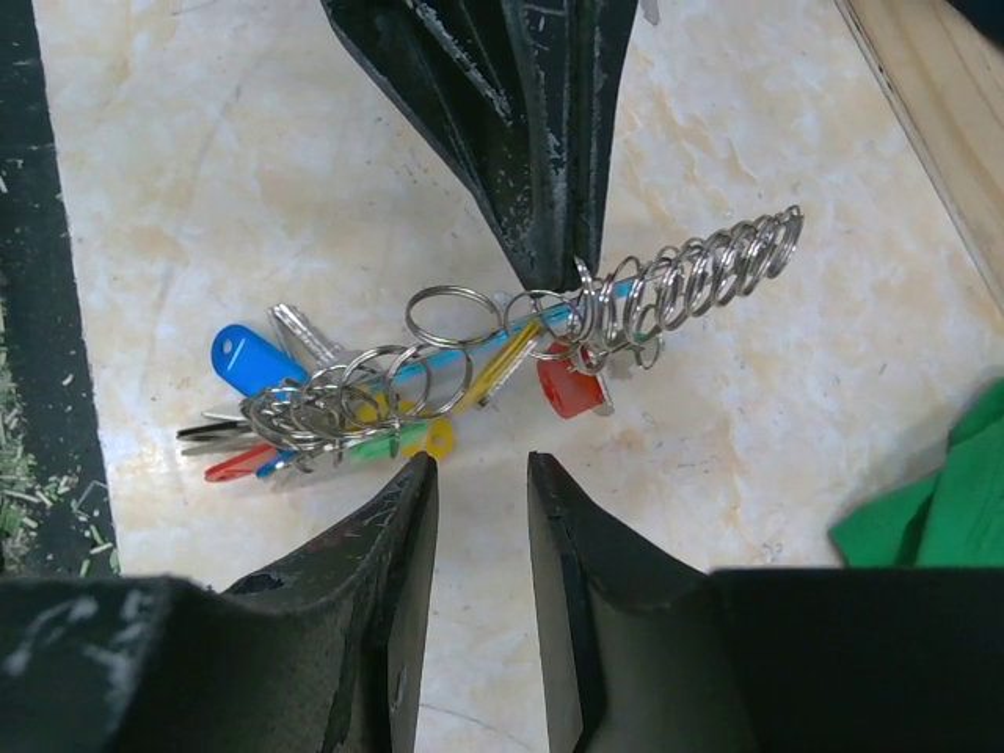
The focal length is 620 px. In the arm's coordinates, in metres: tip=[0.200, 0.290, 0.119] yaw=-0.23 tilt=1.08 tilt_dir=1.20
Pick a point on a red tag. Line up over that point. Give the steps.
Red tag: pixel (242, 466)
Where the gripper would land: (419, 479)
Gap right in the picture ≈ -0.068 m
Gap up in the picture ≈ 0.004 m
Picture right, in the arm's axes = (cos(yaw), sin(yaw)) = (cos(-0.23), sin(-0.23)) = (0.974, -0.228)
Picture up, in the arm's axes = (-sin(yaw), cos(yaw)) = (0.228, 0.974)
Move = gap right * picture right + gap up * picture up = -0.068 * (0.974, -0.228) + 0.004 * (0.228, 0.974) = (-0.065, 0.019) m
New position = tip + move = (0.200, 0.290) + (-0.065, 0.019) = (0.135, 0.309) m
Length of the move = sqrt((-0.065)^2 + 0.019^2) = 0.068 m
Lined up already (within 0.02 m)? 0.068 >= 0.02, so no
